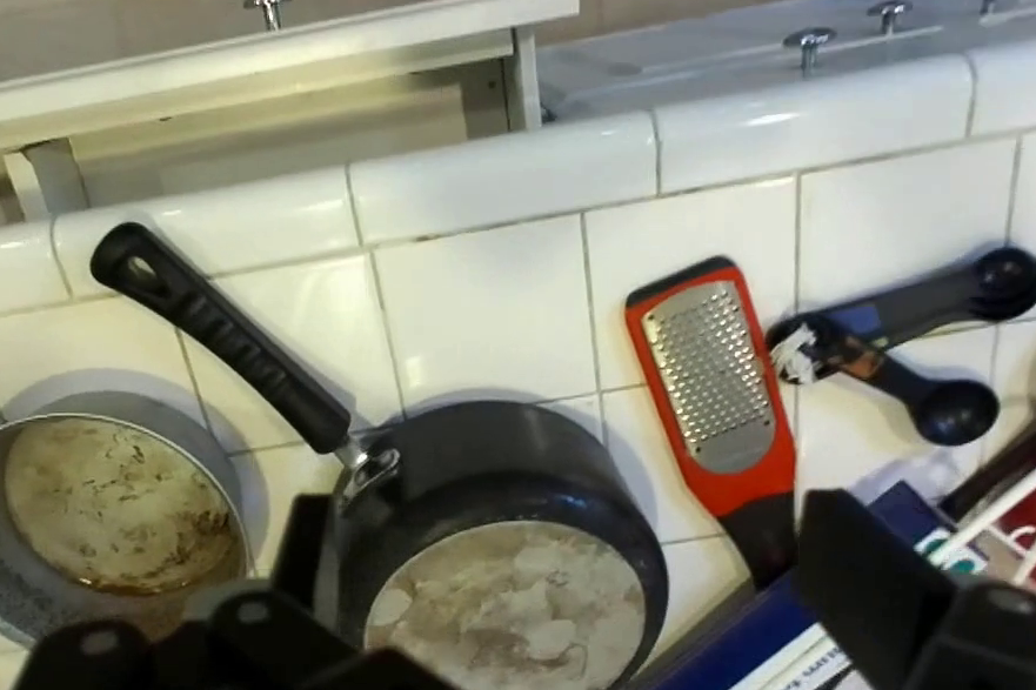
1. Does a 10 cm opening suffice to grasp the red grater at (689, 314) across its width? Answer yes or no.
yes
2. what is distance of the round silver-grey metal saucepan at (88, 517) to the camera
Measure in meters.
0.516
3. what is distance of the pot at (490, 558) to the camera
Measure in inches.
16.4
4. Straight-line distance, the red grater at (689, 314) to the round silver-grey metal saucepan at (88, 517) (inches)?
14.4
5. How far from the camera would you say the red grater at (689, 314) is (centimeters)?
46.2
